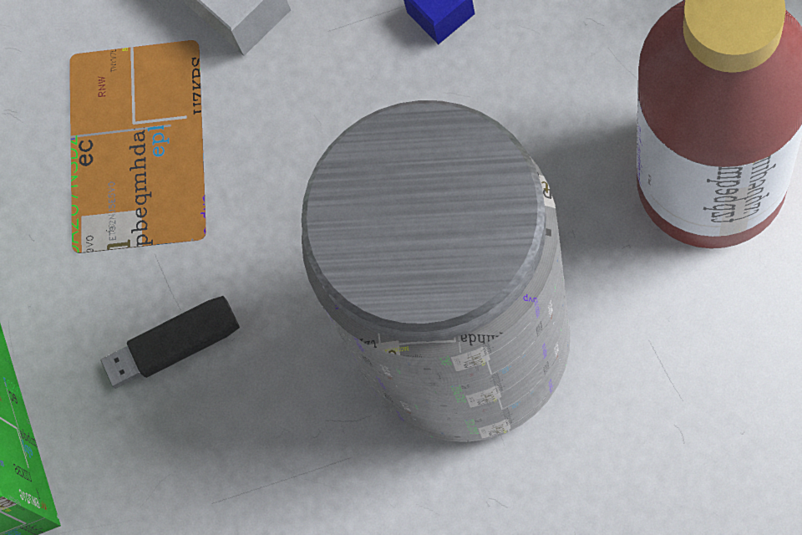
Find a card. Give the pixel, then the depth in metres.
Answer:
(136,147), 0.695 metres

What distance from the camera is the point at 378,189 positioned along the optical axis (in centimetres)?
51.6

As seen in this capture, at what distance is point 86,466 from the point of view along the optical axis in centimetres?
65.9

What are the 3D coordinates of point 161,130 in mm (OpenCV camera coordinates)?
(-96, -55, 696)

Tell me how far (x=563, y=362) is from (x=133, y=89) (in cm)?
21.2

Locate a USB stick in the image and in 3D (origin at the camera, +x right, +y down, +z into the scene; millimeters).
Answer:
(171, 342), at (-87, 28, 659)

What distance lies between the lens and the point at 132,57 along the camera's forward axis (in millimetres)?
707

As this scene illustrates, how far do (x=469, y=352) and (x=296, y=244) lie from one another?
17.0 centimetres

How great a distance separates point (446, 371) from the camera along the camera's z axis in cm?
53.7

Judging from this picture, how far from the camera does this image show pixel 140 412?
2.175 ft

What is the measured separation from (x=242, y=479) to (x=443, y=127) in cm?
19.2

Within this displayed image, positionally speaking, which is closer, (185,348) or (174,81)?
(185,348)

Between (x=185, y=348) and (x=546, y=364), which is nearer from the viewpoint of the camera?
(x=546, y=364)

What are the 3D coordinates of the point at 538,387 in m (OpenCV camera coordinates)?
(0.048, 0.042, 0.608)

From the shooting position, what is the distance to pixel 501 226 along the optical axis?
0.51 meters

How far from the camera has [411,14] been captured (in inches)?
27.30

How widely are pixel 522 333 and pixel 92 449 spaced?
205 millimetres

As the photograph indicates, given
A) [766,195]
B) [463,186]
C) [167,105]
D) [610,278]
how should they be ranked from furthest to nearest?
[167,105], [610,278], [766,195], [463,186]

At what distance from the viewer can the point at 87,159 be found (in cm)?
69.6
